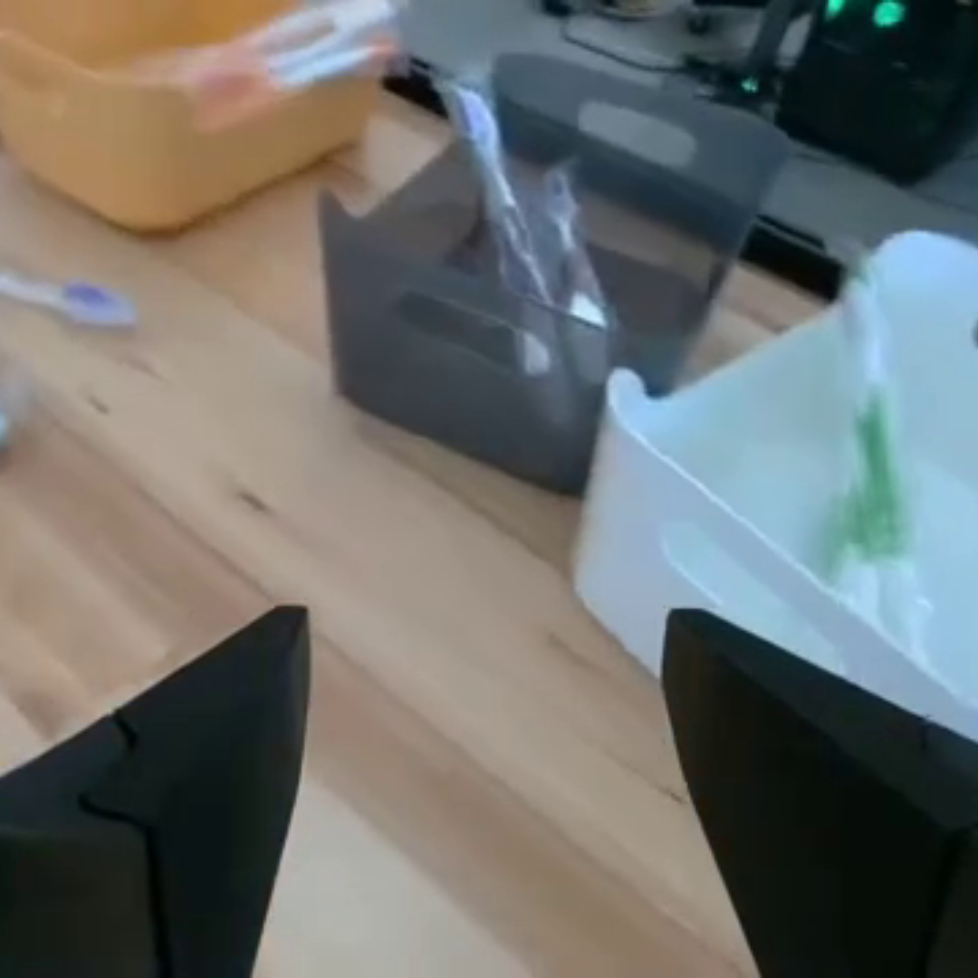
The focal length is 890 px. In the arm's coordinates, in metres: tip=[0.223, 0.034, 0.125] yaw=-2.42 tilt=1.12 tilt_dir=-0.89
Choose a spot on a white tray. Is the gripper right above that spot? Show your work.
White tray: pixel (949, 531)
Where the gripper would land: (396, 974)
Error right in the picture: about 0.214 m
Error up in the picture: about 0.162 m
Picture right, in the arm's axes = (cos(yaw), sin(yaw)) = (cos(-2.42), sin(-2.42)) = (-0.751, -0.661)
Picture up, in the arm's axes = (-sin(yaw), cos(yaw)) = (0.661, -0.751)
Move = error right * picture right + error up * picture up = 0.214 * (-0.751, -0.661) + 0.162 * (0.661, -0.751) = (-0.054, -0.263) m
Goal = tip + move = (0.223, 0.034) + (-0.054, -0.263) = (0.169, -0.229) m
Length of the move = sqrt((-0.054)^2 + (-0.263)^2) = 0.268 m
Lined up (within 0.02 m)? 0.268 >= 0.02, so no
